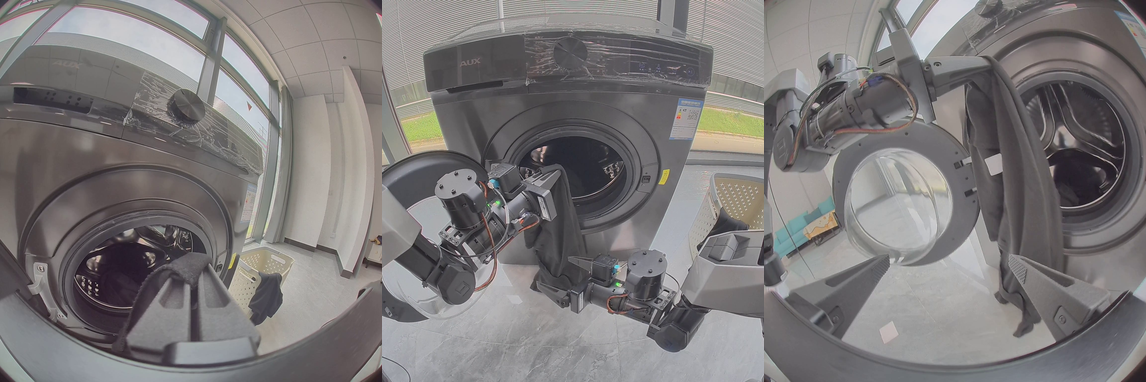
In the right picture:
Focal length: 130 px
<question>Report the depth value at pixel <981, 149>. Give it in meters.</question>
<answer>Approximately 0.15 m</answer>
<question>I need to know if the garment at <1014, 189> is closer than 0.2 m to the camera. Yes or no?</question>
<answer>Yes</answer>
